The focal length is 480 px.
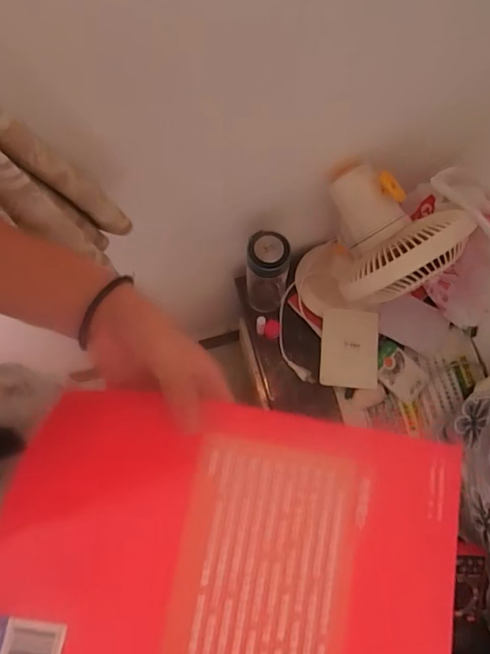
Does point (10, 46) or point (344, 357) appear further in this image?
point (344, 357)

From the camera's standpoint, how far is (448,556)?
318 mm

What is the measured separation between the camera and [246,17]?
381 mm

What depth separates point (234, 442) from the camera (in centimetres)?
31.7

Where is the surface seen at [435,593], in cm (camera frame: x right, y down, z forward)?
(12.0, 16.7, 31.1)

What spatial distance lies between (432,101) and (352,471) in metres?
0.463

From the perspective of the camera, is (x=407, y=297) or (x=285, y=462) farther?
(x=407, y=297)

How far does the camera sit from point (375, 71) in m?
0.479

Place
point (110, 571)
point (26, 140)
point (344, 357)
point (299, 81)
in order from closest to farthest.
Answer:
point (110, 571) < point (26, 140) < point (299, 81) < point (344, 357)

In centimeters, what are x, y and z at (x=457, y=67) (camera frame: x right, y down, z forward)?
(22.6, -27.7, 50.0)

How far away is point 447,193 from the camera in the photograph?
760 mm

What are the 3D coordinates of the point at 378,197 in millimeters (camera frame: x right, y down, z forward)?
(205, -200, 729)

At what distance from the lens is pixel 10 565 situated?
0.988 ft

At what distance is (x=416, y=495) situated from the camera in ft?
1.057

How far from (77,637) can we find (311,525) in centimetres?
15.0

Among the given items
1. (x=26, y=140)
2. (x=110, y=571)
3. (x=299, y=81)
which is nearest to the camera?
(x=110, y=571)

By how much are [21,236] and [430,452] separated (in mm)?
317

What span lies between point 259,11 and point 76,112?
24.6 cm

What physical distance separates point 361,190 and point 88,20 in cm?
46.5

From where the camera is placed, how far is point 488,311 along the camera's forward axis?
2.763 ft

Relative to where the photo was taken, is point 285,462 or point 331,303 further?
point 331,303

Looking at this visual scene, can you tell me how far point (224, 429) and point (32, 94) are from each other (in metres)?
0.417

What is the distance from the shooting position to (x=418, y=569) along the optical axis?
0.315 meters
